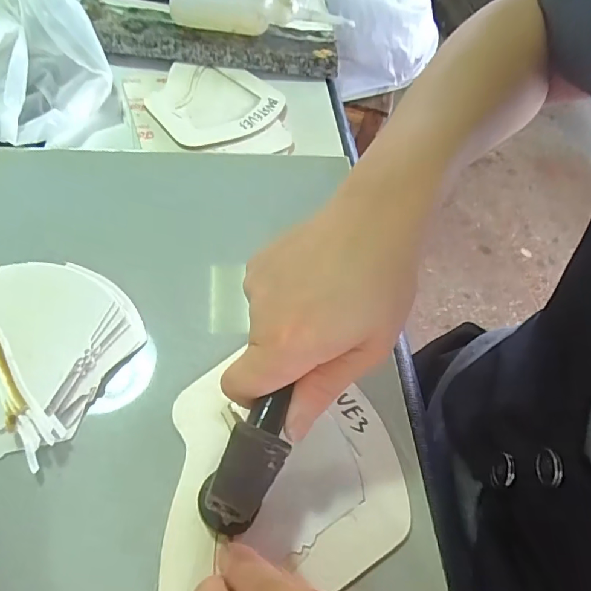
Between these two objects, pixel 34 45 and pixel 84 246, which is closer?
pixel 84 246

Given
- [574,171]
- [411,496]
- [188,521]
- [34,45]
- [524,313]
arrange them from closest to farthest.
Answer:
[188,521]
[411,496]
[34,45]
[524,313]
[574,171]

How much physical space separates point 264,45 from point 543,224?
1535 mm

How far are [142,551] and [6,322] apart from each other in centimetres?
14.1

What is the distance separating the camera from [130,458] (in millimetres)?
239

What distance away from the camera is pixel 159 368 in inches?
10.57

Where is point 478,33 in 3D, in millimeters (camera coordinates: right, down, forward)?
(112, -160, 296)

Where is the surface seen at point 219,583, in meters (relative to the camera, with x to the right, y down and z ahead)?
(-0.032, 0.120, 0.195)

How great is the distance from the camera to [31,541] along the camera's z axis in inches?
8.39

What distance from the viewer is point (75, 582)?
20.5 cm

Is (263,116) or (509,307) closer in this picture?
(263,116)

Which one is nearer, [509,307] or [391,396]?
[391,396]

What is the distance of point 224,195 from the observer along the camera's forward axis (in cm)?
35.9

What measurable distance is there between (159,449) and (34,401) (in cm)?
6.7

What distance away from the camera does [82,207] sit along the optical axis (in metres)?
0.32

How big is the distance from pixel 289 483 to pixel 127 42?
1.456 ft

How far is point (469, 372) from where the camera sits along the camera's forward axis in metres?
0.38

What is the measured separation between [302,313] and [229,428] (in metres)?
0.09

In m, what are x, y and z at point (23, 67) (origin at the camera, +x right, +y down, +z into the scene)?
(-0.224, -0.187, 0.381)

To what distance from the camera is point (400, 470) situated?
0.826 feet

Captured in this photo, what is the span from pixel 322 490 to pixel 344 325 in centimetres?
9.5

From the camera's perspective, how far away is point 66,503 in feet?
0.73

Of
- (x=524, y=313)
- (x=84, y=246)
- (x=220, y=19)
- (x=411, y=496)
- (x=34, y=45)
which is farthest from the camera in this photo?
(x=524, y=313)
